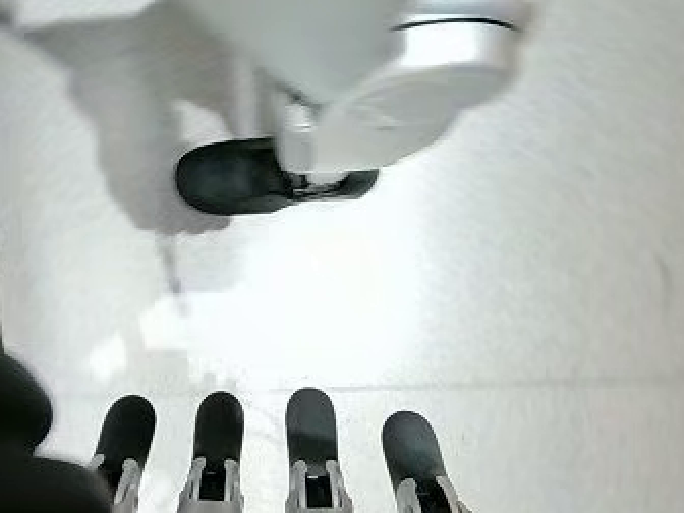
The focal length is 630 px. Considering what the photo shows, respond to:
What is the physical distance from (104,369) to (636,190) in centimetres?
51.8

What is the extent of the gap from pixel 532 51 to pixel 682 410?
14.33 inches

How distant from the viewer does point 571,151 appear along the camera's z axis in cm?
63.7

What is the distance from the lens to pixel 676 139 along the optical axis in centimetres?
65.4

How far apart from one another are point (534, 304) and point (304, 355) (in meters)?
0.220

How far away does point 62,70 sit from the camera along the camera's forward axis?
0.556m

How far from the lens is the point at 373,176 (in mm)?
595

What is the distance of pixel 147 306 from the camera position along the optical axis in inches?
22.48

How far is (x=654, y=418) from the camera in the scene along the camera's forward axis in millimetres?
661

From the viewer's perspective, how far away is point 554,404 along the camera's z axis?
2.109ft

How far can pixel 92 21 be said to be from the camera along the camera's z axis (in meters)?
0.561

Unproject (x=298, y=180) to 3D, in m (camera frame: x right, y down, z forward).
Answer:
(-0.039, -0.066, 0.549)

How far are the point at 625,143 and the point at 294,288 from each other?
328 mm

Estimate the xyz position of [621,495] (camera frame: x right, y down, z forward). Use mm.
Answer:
(260, 230, 658)

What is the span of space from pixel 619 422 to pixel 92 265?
20.41 inches

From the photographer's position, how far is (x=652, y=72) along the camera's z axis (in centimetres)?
64.7

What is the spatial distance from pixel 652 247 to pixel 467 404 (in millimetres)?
222

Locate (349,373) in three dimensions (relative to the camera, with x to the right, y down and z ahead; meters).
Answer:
(0.006, 0.111, 0.607)
